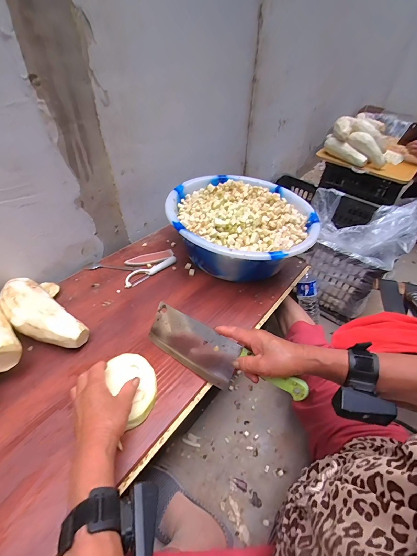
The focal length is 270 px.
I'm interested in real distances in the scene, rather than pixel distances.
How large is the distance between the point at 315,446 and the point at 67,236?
66.3 cm

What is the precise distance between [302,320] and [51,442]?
566 millimetres

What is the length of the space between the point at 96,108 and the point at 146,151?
0.166 meters

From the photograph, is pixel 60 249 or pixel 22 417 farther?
pixel 60 249

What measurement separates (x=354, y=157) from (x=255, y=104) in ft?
1.511

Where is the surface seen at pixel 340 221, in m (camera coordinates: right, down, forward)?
(0.501, -0.213, 1.018)

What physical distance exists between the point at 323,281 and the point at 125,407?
68.6cm

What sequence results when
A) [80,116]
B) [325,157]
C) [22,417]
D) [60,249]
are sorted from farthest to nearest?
[325,157]
[60,249]
[80,116]
[22,417]

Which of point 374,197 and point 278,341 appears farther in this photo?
point 374,197

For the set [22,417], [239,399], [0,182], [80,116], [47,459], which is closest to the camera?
[47,459]

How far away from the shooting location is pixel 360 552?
0.680 feet

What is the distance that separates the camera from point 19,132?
1.460 feet

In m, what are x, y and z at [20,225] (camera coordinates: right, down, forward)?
(-0.352, -0.097, 0.502)

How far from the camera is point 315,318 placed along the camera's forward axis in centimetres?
87.2

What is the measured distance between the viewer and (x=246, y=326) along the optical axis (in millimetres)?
562

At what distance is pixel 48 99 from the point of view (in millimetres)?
462

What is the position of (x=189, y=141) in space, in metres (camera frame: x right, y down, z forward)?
(-0.059, -0.424, 0.833)

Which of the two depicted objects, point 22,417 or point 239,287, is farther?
point 239,287

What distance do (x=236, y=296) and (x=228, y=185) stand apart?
0.310 meters

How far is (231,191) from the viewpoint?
0.721 m

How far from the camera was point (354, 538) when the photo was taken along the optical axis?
8.87 inches

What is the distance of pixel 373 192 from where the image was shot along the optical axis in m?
1.160

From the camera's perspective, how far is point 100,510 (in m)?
0.250
